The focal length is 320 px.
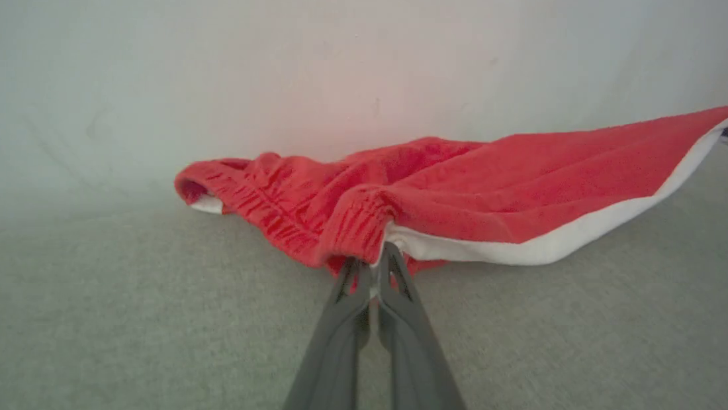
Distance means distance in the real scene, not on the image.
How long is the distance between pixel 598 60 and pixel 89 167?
54.2cm

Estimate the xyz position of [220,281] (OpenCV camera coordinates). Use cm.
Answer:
(-6.8, 3.7, 15.7)

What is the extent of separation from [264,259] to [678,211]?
343 millimetres

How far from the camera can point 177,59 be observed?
9.88 inches

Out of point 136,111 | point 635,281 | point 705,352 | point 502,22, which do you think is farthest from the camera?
point 502,22

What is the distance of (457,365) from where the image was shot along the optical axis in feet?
0.432

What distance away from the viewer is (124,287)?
0.150 meters

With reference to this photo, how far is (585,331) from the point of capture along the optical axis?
15.1 centimetres

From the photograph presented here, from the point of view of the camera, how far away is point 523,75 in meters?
0.359

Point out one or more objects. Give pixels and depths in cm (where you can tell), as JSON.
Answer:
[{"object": "pale wall", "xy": [361, 54], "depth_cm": 29.0}, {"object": "garment", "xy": [494, 187]}]

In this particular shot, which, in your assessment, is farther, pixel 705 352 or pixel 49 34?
pixel 49 34

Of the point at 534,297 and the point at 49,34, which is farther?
the point at 49,34

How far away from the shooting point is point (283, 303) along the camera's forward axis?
14.9 centimetres

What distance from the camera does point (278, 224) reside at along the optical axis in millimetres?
159

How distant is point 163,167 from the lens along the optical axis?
30.4 cm

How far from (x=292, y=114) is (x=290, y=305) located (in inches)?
8.18

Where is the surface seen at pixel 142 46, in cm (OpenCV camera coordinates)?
(-15.3, -11.0, 23.8)

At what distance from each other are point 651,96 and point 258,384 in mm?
628
